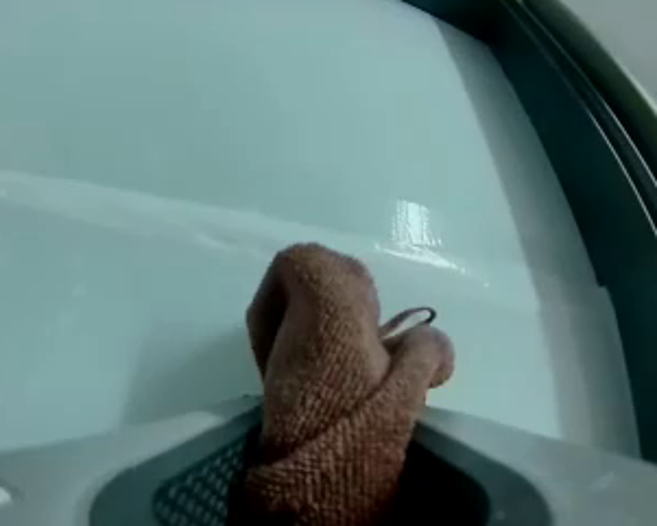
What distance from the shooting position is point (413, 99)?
24.4 cm

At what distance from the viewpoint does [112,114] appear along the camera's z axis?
0.458ft

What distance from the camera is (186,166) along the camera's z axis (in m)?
0.144

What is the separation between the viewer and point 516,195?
0.237 m

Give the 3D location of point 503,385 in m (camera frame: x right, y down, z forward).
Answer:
(0.089, 0.064, 0.155)

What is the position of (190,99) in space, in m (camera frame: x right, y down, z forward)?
(-0.077, -0.090, 0.162)

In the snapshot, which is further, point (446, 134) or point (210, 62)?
point (446, 134)

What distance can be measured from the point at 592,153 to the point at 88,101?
376mm

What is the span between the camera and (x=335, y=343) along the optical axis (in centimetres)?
8.4

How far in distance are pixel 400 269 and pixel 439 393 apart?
62 millimetres

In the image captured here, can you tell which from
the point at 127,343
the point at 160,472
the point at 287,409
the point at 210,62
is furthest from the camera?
the point at 210,62

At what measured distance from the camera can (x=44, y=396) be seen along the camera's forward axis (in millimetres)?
87

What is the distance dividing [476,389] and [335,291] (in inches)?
4.06

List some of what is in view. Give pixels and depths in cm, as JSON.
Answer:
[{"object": "brown cloth", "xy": [321, 407], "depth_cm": 7.6}]

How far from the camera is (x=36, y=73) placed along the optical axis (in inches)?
5.15

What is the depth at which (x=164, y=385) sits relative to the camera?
105 mm

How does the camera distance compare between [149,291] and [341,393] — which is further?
[149,291]

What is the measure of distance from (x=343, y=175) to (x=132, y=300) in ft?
0.399
